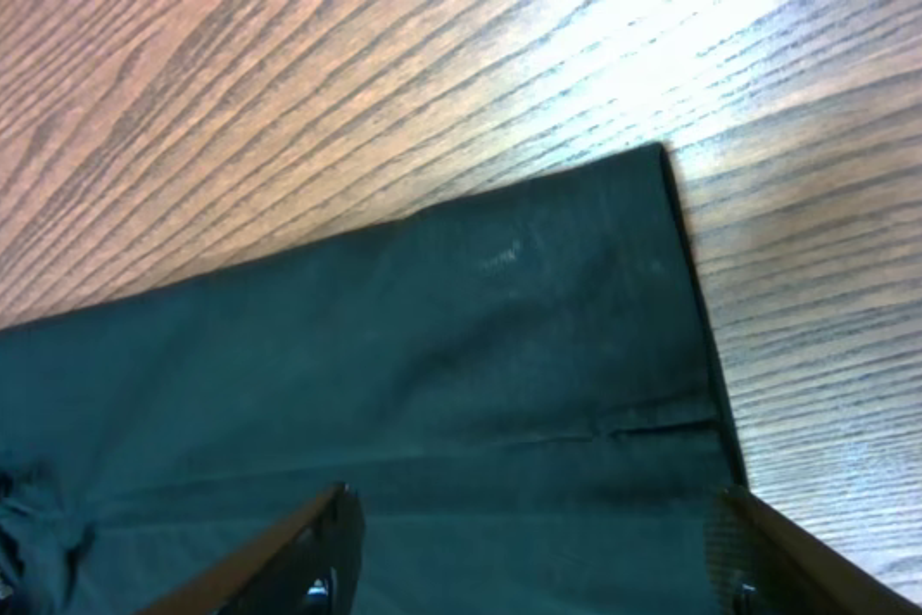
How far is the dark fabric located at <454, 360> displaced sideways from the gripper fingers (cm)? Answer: With respect to the gripper tips, the lateral displacement of the dark fabric located at <454, 360> is 3.2 cm to the left.
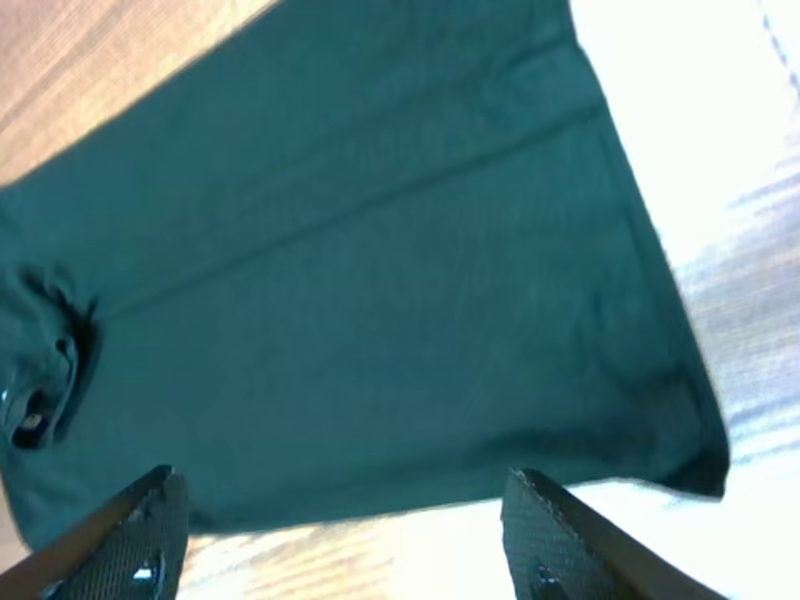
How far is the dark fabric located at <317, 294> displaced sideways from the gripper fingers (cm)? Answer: With respect to the gripper tips, the lateral displacement of the dark fabric located at <317, 294> is 1.8 cm to the left.
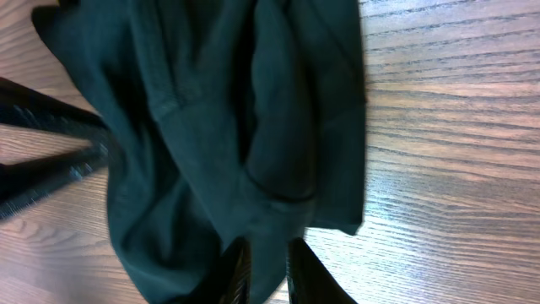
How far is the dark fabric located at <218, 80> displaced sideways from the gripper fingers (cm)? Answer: With respect to the gripper tips, the lateral displacement of the dark fabric located at <218, 80> is 3.3 cm to the left.
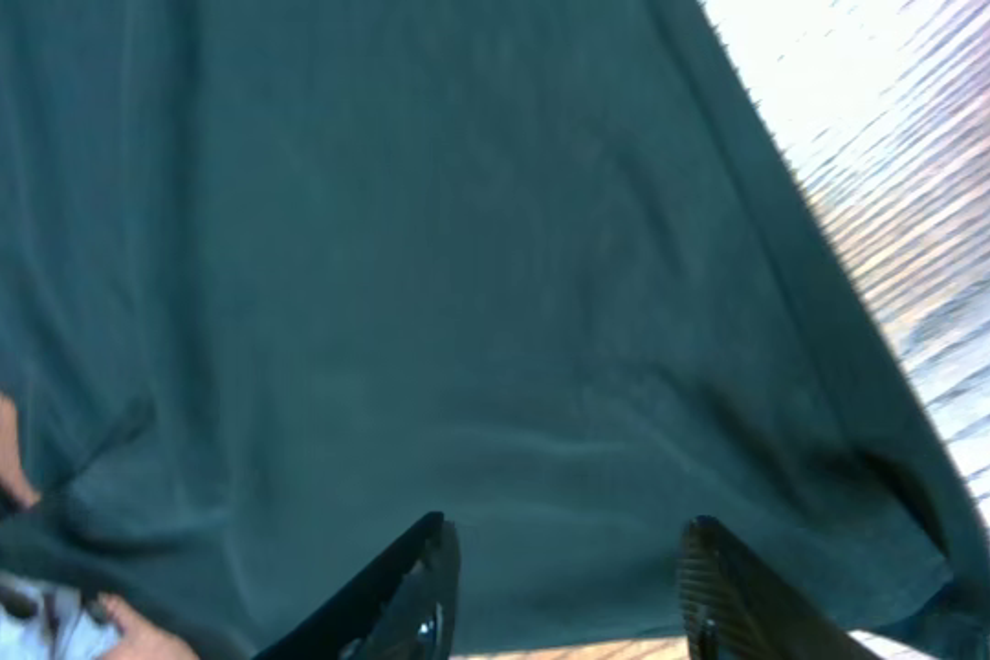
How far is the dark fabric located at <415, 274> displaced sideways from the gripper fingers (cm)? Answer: With respect to the gripper tips, the lateral displacement of the dark fabric located at <415, 274> is 5.9 cm to the left.
